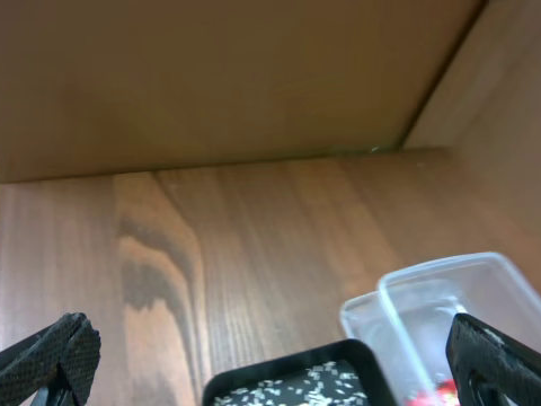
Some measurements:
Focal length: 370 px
- Camera-wise, the surface at (291,294) or the surface at (358,81), which is closer? Reply in plain English.
- That would be the surface at (291,294).
- Can you estimate how far the surface at (470,167) is from the surface at (280,231)? Answer in inches. Reply in plain English.
- Close to 17.3 inches.
- If you measured straight from the surface at (291,294) to the surface at (242,364) with a ruler, what would you get? Answer in inches. Reply in plain English.
- I get 4.2 inches.
- please estimate depth for the surface at (156,352)
Answer in inches. Reply in plain English.
- The depth is 15.2 inches.
- What distance is the surface at (470,167) from the camera at? Answer in inches. Reply in plain English.
- About 28.1 inches from the camera.
